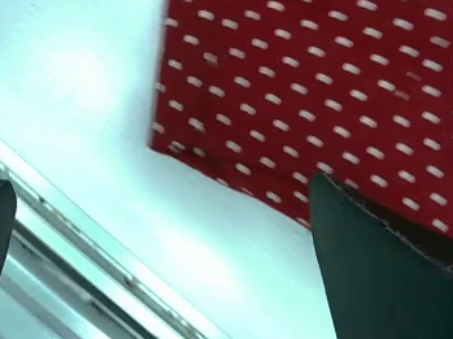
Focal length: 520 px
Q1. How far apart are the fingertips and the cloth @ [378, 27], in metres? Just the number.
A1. 0.123

